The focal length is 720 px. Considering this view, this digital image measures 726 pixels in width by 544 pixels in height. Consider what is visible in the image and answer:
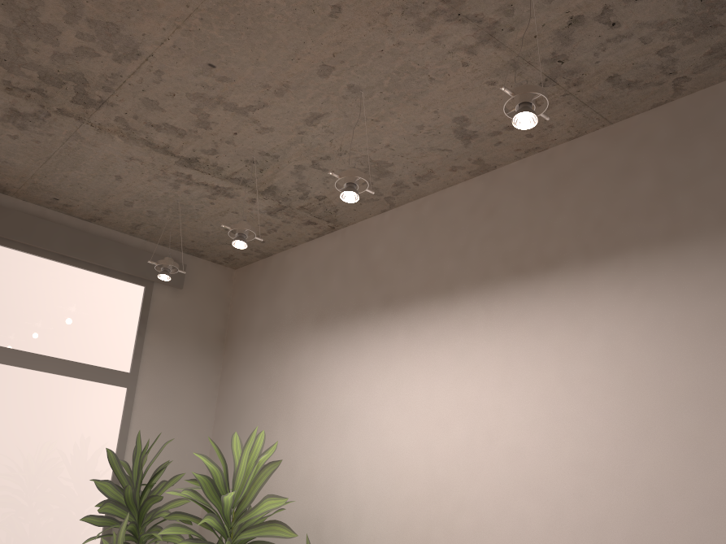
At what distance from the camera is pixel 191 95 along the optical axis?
10.2 ft

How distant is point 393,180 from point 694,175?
1455 mm

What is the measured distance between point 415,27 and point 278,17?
1.56ft

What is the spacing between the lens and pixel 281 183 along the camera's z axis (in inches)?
151

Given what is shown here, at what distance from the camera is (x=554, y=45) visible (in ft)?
8.53

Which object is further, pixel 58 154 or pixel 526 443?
pixel 58 154

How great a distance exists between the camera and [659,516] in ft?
7.82

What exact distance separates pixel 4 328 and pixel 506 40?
3230 millimetres

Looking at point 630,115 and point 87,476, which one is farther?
point 87,476

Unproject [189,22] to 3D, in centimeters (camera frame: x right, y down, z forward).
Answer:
(-62, -89, 265)

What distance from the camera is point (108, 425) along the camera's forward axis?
441 centimetres

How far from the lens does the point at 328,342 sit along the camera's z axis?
412cm

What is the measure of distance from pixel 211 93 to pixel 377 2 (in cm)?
92

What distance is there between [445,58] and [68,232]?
2.81m

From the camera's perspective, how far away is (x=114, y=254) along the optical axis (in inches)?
182

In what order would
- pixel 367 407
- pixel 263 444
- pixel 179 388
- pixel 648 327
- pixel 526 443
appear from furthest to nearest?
pixel 179 388
pixel 367 407
pixel 263 444
pixel 526 443
pixel 648 327

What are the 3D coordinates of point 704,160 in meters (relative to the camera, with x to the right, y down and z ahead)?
(1.23, -0.40, 2.67)

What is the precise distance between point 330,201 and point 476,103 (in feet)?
4.03

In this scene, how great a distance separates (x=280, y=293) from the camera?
468 centimetres

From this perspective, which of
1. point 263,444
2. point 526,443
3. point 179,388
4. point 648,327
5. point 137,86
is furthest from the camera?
point 179,388

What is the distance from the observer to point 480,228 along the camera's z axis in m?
3.44

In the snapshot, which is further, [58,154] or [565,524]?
[58,154]

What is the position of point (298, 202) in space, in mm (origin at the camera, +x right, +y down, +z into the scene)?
(-358, -385, 4032)
